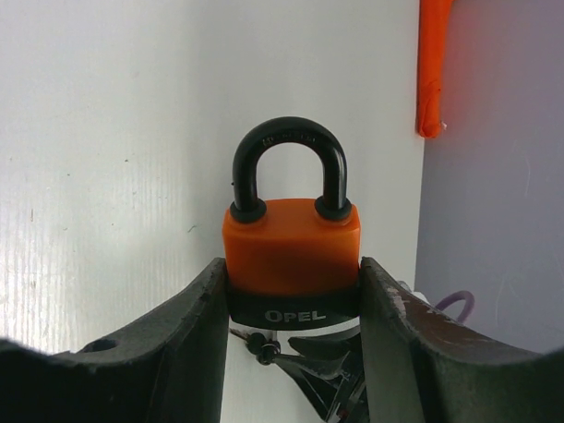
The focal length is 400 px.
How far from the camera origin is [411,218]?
704 millimetres

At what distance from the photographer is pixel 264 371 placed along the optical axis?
1.432 feet

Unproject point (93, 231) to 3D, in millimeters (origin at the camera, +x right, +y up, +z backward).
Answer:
(-132, -14, -285)

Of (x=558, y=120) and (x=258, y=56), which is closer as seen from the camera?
(x=258, y=56)

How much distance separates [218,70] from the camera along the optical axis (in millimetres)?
355

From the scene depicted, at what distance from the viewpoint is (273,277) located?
0.123 metres

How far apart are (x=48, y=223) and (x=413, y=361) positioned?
261mm

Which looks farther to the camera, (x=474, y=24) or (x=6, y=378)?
(x=474, y=24)

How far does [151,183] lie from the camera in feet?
1.036

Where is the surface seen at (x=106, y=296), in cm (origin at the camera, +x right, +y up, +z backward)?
(-12.8, -6.2, -29.6)

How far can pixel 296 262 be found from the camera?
0.396 feet

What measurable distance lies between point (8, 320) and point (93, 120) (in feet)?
0.452

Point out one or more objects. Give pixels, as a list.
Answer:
- black base band (293, 311)

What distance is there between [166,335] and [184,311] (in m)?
0.015

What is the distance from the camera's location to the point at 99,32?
10.91 inches

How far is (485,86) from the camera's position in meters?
0.727

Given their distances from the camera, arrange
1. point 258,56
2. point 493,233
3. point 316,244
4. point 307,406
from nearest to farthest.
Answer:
point 316,244
point 258,56
point 307,406
point 493,233

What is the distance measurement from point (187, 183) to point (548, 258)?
2.129 feet
